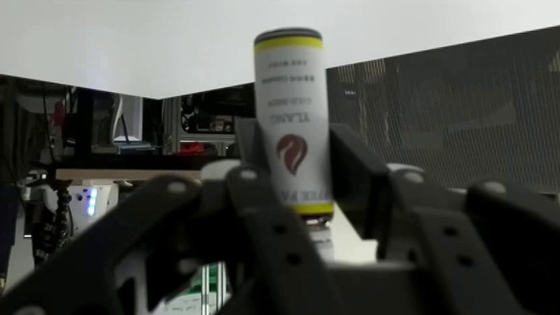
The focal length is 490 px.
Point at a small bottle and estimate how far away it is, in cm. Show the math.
Position in the image: (287, 47)
Endpoints: (264, 146), (329, 141)
Size in pixels = sqrt((329 - 264)^2 + (146 - 141)^2) = 65 px
Actual size ≈ 2.0 cm
Distance = focal length * actual size / size in pixels = 490 * 2.0 / 65 = 15.1 cm
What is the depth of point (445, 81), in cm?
44.4
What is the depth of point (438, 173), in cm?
46.8
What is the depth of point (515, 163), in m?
0.435
